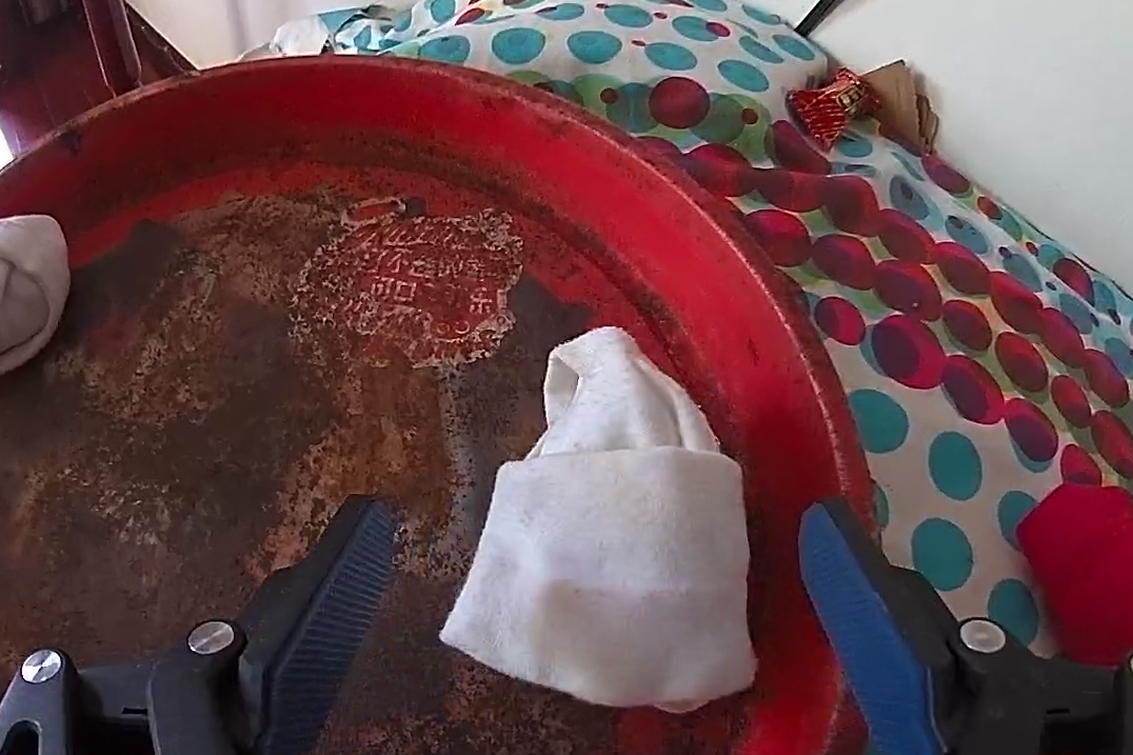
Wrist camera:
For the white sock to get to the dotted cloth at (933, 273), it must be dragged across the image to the right.
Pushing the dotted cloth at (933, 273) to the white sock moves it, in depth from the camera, closer
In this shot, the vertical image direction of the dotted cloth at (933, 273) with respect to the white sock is up.
